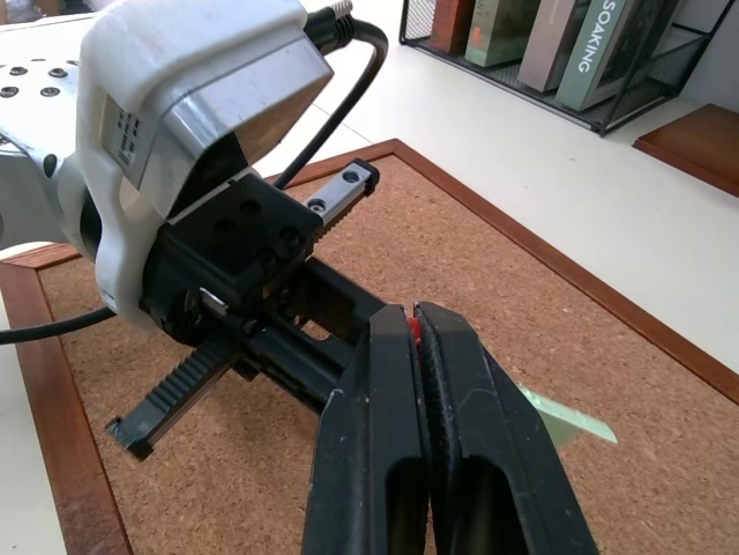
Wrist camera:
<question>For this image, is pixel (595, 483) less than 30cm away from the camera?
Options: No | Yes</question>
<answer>Yes</answer>
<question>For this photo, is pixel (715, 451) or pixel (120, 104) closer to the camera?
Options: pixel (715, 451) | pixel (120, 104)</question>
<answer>pixel (120, 104)</answer>
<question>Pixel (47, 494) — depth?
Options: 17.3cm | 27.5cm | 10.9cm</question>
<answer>17.3cm</answer>
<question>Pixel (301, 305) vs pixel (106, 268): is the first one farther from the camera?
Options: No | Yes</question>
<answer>Yes</answer>
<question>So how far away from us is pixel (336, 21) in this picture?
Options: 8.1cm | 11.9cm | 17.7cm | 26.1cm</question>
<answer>11.9cm</answer>
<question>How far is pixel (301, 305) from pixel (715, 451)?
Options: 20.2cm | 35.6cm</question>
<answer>20.2cm</answer>
